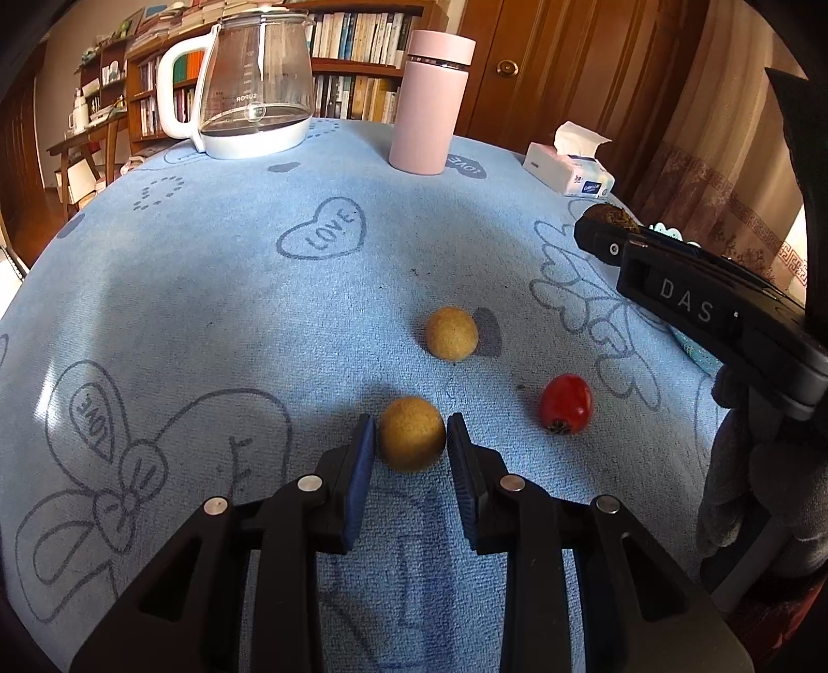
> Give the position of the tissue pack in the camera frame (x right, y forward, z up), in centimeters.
21.1, 34.4, 23.4
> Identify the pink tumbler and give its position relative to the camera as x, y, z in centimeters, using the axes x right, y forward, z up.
2.1, 23.3, 24.2
